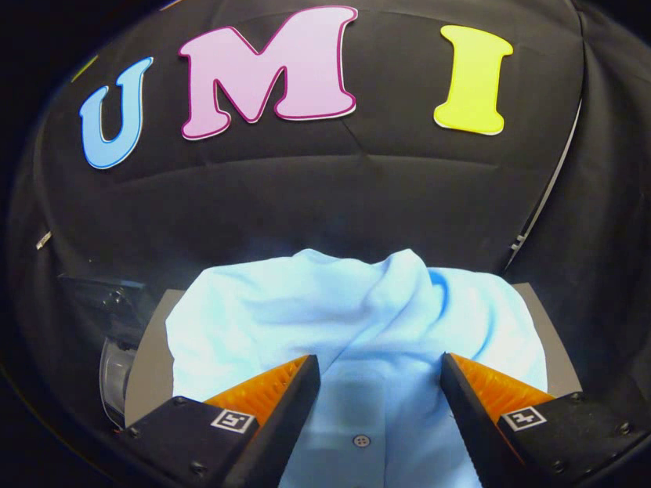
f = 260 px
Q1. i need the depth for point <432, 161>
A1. 468 millimeters

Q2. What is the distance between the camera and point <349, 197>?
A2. 537 millimeters

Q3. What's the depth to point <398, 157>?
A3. 469 millimeters

